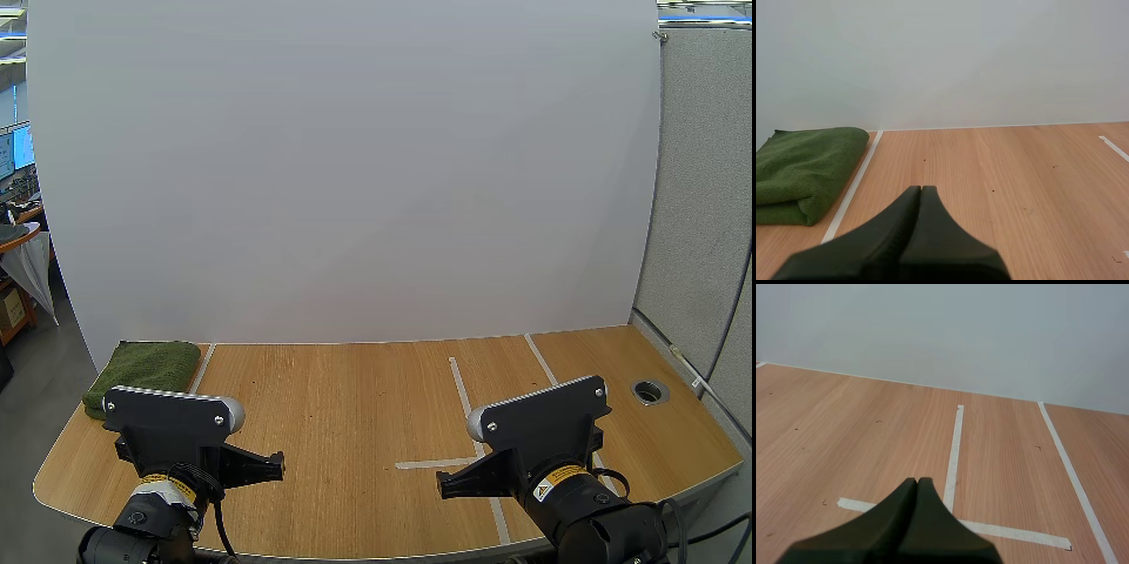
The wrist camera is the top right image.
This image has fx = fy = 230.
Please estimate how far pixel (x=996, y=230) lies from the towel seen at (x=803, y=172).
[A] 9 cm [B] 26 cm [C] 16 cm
B
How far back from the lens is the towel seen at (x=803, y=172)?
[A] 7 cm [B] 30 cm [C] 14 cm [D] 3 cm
B
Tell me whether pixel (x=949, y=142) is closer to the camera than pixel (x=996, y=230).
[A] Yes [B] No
B
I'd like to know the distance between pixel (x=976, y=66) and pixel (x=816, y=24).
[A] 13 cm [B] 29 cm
B
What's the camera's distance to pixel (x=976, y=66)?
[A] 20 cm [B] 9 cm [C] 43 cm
C
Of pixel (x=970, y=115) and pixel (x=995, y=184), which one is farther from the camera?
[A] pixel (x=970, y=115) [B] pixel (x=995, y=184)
A
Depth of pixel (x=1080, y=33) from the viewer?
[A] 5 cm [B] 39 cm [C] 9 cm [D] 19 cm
B
